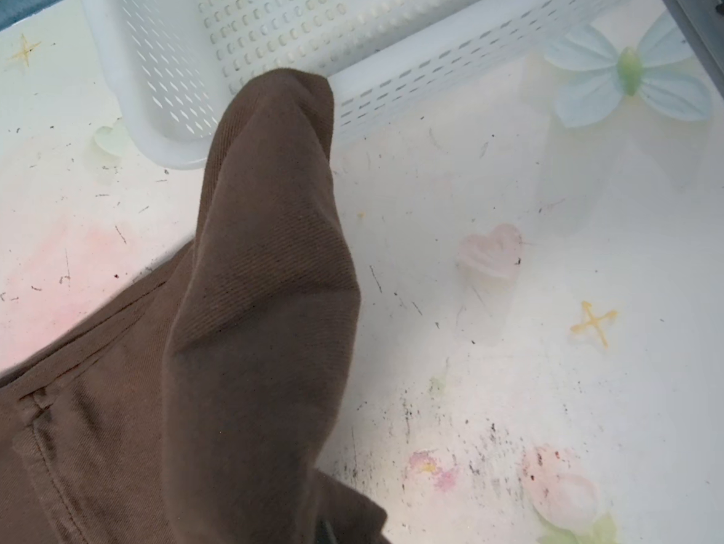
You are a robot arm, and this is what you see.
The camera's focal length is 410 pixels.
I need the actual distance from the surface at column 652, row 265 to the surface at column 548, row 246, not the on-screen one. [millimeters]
55 mm
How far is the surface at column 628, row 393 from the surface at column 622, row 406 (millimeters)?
7 mm
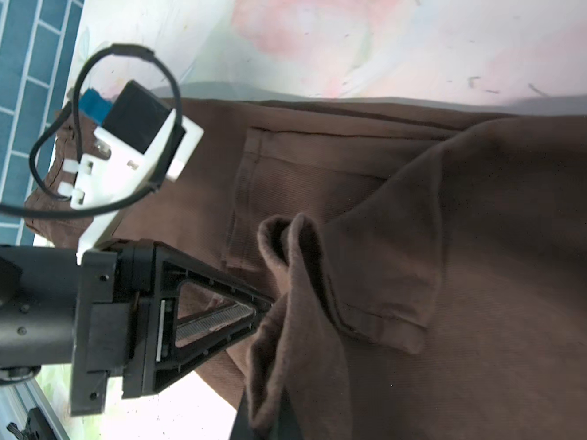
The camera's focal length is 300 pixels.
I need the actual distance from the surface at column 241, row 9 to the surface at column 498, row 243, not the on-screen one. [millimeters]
282 mm
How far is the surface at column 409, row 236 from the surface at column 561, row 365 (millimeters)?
81 mm
